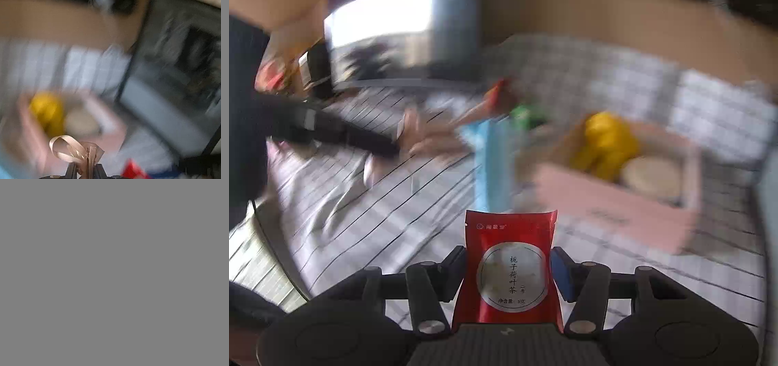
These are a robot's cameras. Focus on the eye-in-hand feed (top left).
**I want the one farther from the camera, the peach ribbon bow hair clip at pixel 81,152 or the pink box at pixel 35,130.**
the pink box

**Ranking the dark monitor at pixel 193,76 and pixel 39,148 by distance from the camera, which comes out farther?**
the dark monitor at pixel 193,76

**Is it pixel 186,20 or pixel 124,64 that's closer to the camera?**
pixel 186,20

